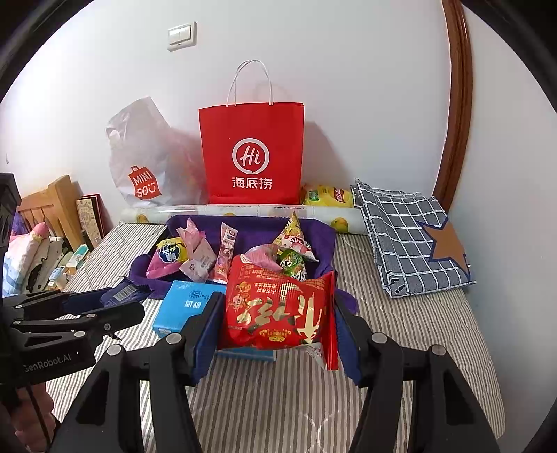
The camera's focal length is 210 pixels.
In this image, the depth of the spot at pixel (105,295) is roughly 14.1 centimeters.
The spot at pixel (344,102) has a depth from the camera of 44.8 centimeters.
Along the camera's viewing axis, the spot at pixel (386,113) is 44.5 centimeters out.
